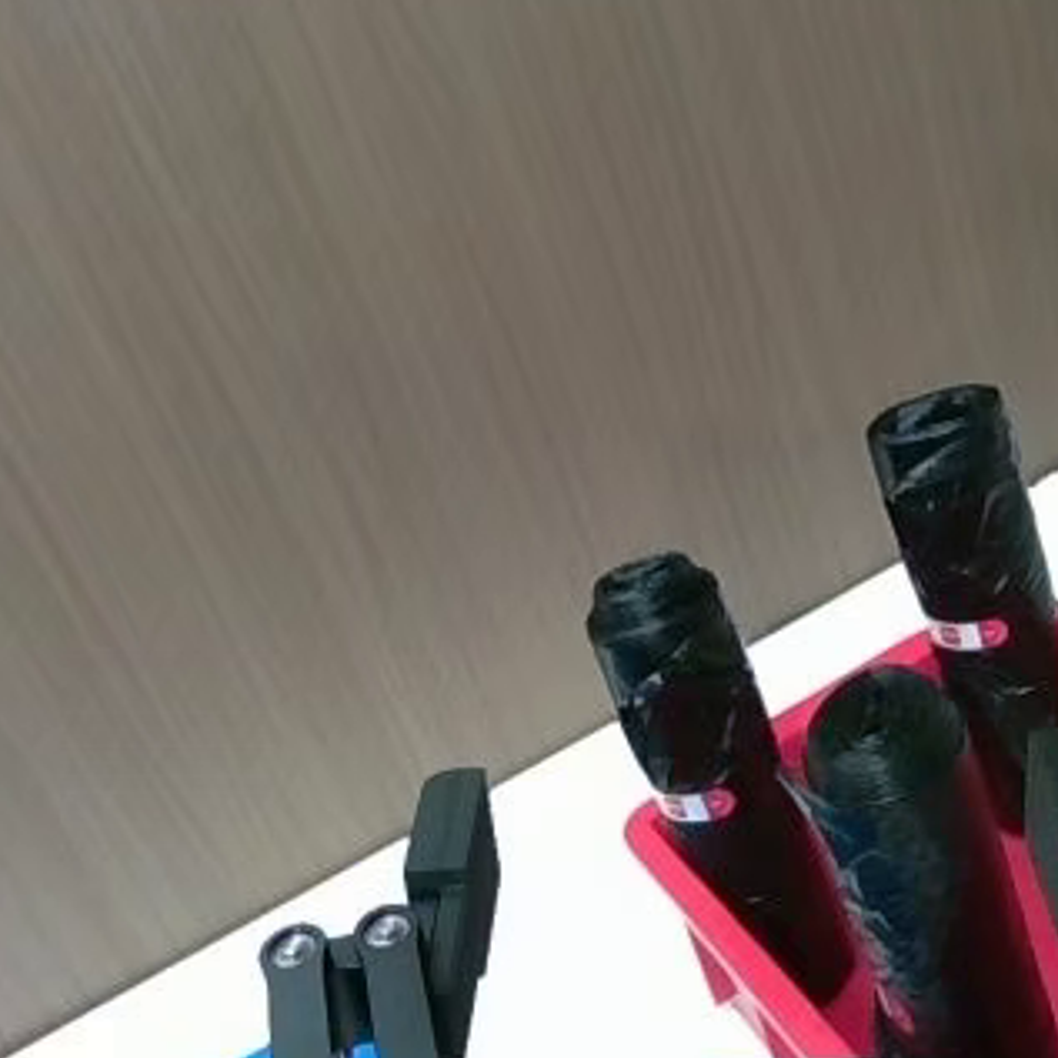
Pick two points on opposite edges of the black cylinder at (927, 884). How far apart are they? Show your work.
Actual span ~ 3.8 cm
Opposite edges: (849, 910), (1004, 860)
Apparent span = sqrt((1004 - 849)**2 + (910 - 860)**2) = 163 px
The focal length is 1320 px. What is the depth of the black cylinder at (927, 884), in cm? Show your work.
Distance = focal length * actual span / apparent span = 1320 * 3.8 / 163 = 30.8 cm
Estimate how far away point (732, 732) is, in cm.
39.4
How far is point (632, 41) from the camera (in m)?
0.57
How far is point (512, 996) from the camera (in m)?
0.48
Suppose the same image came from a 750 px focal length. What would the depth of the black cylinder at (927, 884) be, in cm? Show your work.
Distance = focal length * actual span / apparent span = 750 * 3.8 / 163 = 17.5 cm
